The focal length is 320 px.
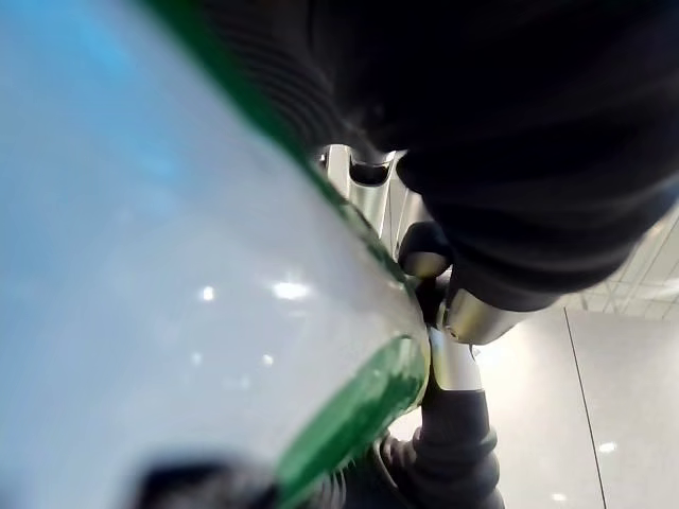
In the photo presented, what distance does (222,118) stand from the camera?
0.07m

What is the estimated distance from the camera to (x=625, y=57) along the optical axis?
0.207 feet

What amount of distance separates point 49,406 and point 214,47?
0.229 ft

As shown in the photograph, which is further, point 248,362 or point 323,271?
point 323,271

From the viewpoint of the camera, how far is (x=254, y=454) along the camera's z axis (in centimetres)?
9.7

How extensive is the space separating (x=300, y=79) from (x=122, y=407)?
0.339 feet

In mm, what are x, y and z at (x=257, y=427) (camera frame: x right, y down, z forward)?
(-27, 49, 97)

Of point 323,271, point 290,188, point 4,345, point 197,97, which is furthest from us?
point 323,271

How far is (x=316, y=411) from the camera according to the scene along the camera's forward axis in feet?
0.39

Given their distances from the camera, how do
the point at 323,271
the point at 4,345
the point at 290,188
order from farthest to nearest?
the point at 323,271, the point at 290,188, the point at 4,345

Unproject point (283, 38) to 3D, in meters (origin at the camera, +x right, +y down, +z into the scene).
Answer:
(-0.019, -0.067, 0.093)

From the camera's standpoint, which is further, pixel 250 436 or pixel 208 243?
pixel 250 436

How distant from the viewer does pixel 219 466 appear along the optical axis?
0.269 feet

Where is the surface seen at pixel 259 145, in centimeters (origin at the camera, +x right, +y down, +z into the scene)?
(-2.1, -2.8, 7.5)

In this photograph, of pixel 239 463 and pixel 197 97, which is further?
pixel 239 463

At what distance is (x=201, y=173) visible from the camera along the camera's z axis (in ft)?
0.21

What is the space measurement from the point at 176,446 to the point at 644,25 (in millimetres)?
128

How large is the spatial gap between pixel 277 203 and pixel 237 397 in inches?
2.05

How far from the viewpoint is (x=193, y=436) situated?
7.4 centimetres

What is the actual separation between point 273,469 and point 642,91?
0.467 ft

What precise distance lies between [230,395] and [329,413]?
0.171ft

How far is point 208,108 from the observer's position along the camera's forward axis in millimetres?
65

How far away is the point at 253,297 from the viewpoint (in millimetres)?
79
